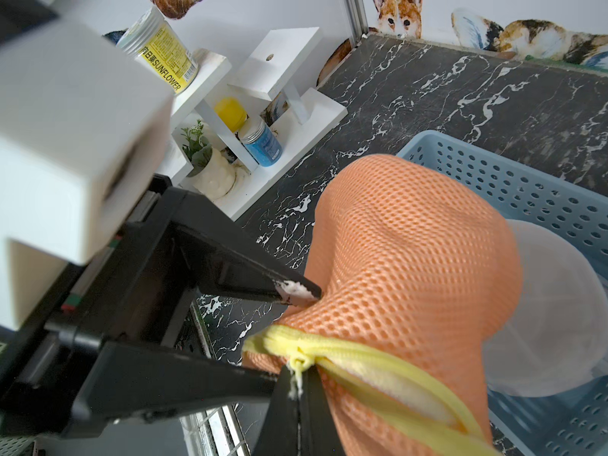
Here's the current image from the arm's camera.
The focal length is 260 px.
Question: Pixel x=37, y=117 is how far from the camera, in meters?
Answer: About 0.047 m.

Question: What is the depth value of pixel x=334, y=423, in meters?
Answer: I'd estimate 0.064 m.

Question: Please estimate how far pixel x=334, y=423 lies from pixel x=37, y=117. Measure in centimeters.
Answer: Estimated: 8.8 cm.

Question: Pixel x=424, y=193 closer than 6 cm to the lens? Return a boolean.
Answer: False

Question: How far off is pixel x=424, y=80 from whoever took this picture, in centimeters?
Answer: I'd say 52.2 cm.

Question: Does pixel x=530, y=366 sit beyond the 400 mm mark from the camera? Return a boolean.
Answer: False

